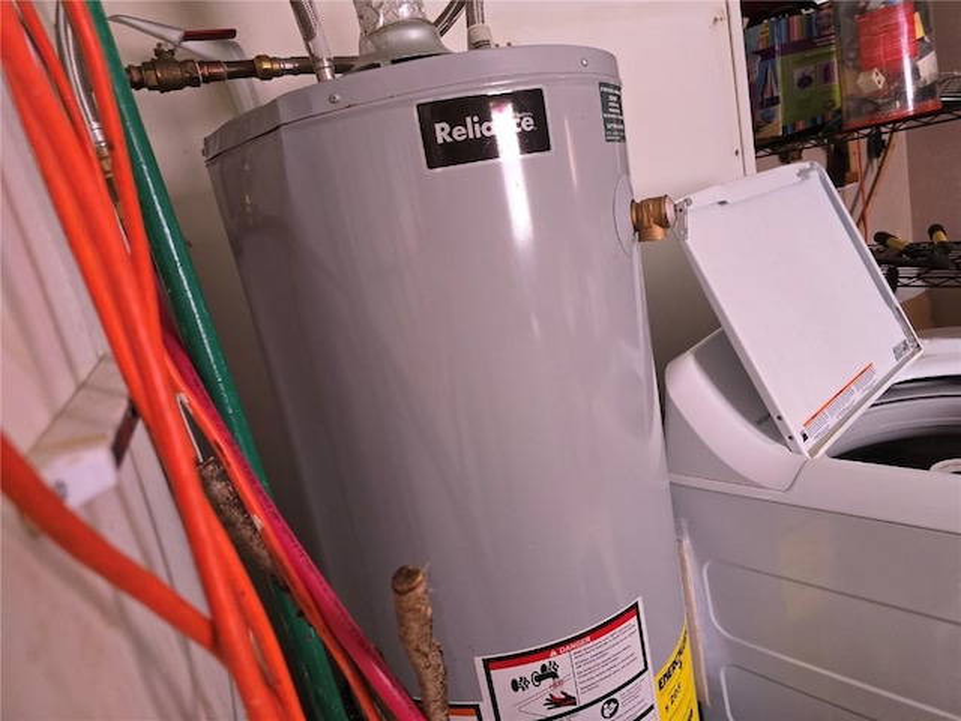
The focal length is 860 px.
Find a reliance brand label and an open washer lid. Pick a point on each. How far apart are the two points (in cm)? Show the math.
Reliance brand label: at (484, 128), depth ≈ 91.4 cm
Open washer lid: at (796, 298), depth ≈ 133.7 cm
Gap across the image ≈ 51.1 cm
Depth gap = 133.7 - 91.4 = 42.3 cm
Distance = √(gap across the image² + depth gap²) = √(51.1² + 42.3²) = 66.3 cm
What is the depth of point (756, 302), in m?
1.261
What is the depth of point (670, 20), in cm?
161.7
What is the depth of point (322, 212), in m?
0.926
